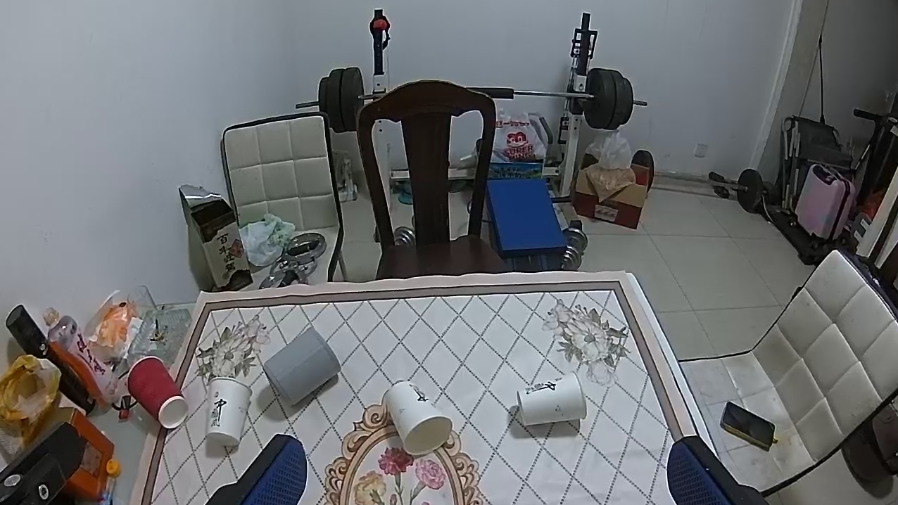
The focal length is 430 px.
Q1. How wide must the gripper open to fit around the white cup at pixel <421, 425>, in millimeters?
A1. 60 mm

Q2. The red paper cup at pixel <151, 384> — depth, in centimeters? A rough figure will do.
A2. 55 cm

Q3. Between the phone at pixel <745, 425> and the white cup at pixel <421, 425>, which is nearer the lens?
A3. the white cup

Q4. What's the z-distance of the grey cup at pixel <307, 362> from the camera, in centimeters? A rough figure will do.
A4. 61 cm

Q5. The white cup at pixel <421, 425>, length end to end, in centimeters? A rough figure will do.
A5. 11 cm

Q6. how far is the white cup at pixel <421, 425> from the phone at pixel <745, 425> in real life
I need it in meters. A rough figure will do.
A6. 0.86 m

